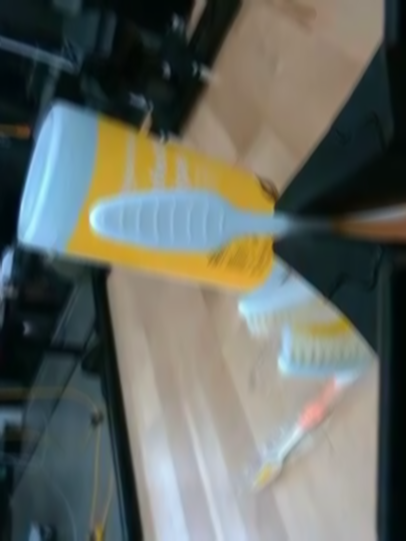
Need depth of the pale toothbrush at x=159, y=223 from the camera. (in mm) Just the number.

97

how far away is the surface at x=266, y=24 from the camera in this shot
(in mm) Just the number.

500

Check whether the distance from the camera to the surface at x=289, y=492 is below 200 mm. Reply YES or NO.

NO

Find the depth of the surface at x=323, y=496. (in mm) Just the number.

300

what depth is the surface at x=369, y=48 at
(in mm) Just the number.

350

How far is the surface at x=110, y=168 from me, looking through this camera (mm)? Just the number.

289

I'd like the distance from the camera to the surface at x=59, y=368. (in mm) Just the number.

4299

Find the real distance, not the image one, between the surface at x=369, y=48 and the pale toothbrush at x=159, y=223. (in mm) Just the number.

338

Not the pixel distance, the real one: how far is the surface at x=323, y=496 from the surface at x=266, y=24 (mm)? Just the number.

487

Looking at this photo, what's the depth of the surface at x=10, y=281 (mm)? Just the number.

2403

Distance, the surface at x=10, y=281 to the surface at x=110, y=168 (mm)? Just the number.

2338

